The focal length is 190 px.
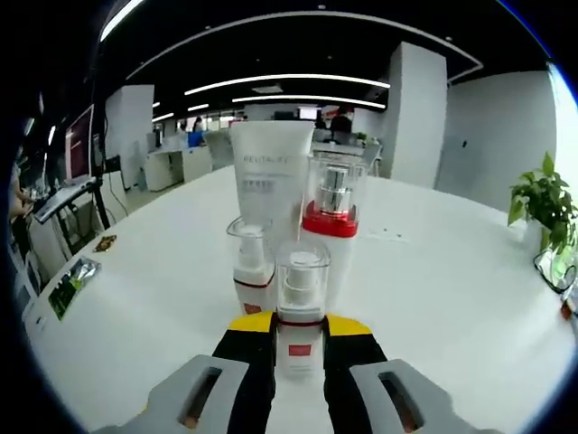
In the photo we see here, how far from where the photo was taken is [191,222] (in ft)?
1.210

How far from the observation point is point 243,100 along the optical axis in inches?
175.66

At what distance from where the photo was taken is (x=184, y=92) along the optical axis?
3.591m

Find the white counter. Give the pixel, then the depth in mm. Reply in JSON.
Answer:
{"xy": [433, 299], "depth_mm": 211}

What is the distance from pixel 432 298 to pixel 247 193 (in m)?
0.271

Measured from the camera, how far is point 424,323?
7.03 inches

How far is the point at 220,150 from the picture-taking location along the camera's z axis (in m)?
1.644

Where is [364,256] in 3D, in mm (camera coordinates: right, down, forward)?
(104, 49, 302)

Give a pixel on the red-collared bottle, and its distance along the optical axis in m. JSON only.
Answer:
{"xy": [331, 226], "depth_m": 0.120}

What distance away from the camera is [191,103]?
402.5 centimetres

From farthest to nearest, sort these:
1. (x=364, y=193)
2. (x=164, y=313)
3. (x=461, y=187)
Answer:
(x=461, y=187) → (x=364, y=193) → (x=164, y=313)

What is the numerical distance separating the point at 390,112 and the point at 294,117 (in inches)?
118.66

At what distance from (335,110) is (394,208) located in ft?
15.942

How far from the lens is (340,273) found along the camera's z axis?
0.436 ft

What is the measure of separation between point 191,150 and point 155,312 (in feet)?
8.633

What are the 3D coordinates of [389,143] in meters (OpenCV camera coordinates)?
(1.266, -1.193, 2.342)

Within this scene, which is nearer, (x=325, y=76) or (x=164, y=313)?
(x=164, y=313)

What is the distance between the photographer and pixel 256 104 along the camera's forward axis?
4520 millimetres

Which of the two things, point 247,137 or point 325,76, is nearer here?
point 247,137

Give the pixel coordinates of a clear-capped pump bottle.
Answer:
(301, 312)
